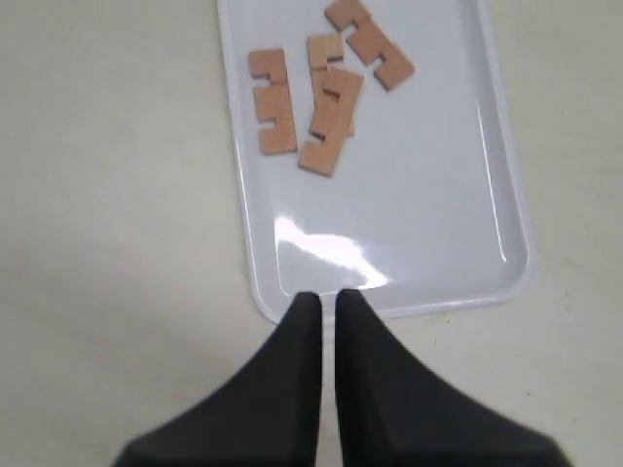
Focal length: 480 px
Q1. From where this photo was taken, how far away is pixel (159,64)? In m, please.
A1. 0.350 metres

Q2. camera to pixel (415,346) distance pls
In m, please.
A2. 0.325 metres

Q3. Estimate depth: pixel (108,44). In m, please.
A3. 0.350 metres

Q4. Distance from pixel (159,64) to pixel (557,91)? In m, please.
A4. 0.295 metres

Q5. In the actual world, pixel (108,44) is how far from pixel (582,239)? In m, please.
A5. 0.368 metres

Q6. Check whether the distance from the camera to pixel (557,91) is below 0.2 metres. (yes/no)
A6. no

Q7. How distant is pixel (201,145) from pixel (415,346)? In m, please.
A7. 0.204 metres

